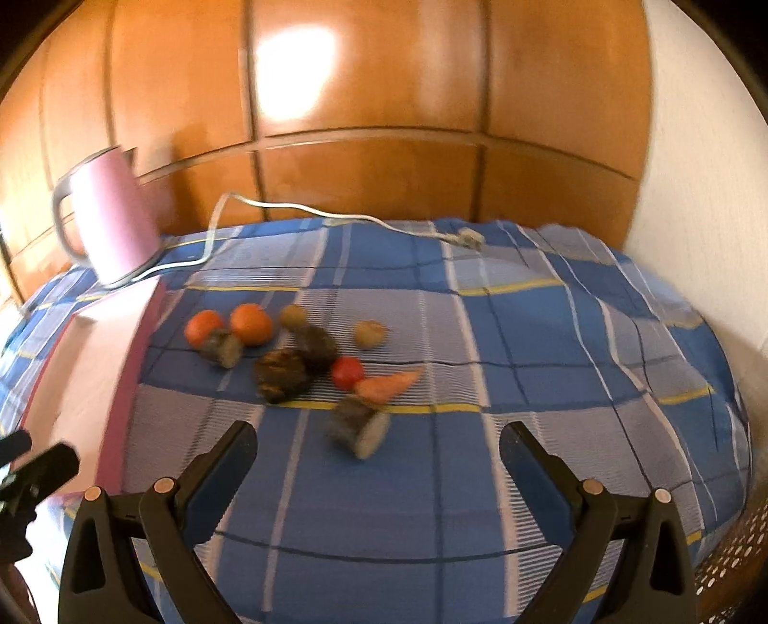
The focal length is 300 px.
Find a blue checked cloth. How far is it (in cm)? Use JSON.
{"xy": [545, 330], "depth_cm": 27.4}
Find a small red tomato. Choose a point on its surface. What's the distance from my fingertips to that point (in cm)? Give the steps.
Where the fingertips would meet: pixel (380, 416), depth ≈ 12.9 cm
Small red tomato: pixel (348, 371), depth ≈ 21.4 cm
Ahead = object depth - fingertip depth = 21.4 - 12.9 = 8.5 cm
Right of the fingertips ≈ -2.3 cm
Down from the fingertips ≈ -1.0 cm
Distance = √(ahead² + right² + down²) = √(8.5² + (-2.3)² + (-1.0)²) = 8.9 cm
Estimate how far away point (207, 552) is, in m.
0.12
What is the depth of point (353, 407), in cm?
17.1
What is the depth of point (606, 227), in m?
0.46
